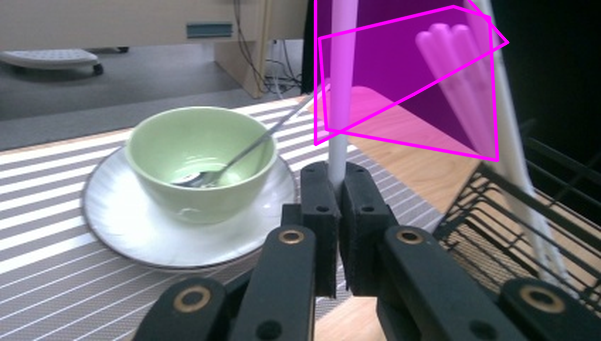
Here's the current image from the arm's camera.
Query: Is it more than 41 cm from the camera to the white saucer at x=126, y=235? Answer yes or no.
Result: No.
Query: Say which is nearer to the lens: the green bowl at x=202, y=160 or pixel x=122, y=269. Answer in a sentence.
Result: Checking the green bowl at x=202, y=160 against pixel x=122, y=269, the one with less depth is pixel x=122, y=269.
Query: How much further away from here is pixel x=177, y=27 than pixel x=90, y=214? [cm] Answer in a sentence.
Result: Relative to the camera, pixel x=177, y=27 is deeper than pixel x=90, y=214 by 104.5 cm.
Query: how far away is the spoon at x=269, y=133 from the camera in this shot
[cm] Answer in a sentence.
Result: From where the picture was taken, the spoon at x=269, y=133 is about 28.1 cm away.
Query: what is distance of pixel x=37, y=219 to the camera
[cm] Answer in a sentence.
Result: The distance from the camera to pixel x=37, y=219 is 25.7 cm.
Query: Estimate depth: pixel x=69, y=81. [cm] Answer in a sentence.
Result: The scene depth at pixel x=69, y=81 is 151.8 cm.
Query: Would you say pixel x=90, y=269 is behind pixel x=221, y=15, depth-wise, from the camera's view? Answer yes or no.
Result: No.
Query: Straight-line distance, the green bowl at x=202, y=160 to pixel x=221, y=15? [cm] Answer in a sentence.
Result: The distance separating the green bowl at x=202, y=160 and pixel x=221, y=15 is roughly 125.8 cm.
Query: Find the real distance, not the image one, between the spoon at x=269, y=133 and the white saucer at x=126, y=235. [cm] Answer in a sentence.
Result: The white saucer at x=126, y=235 lies at a distance from the spoon at x=269, y=133 of about 14.5 cm.
